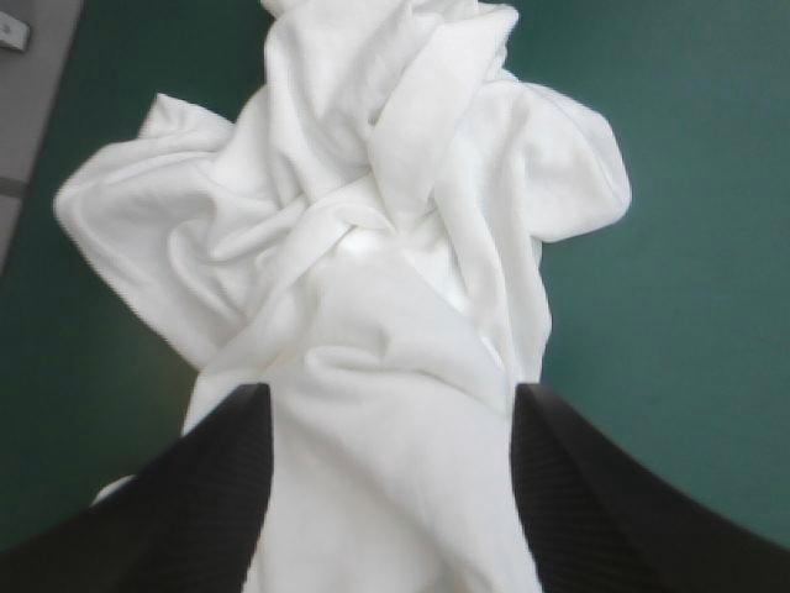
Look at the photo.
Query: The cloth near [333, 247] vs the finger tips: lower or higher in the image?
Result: In the image, the cloth near [333, 247] appears higher than the finger tips.
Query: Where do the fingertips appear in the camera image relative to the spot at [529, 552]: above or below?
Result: The fingertips appear above the spot at [529, 552] in the camera image.
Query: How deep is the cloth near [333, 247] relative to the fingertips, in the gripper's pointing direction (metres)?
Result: The cloth near [333, 247]: 0.113 metres.
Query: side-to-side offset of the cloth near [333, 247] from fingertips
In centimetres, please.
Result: Just about 2.1 centimetres left.
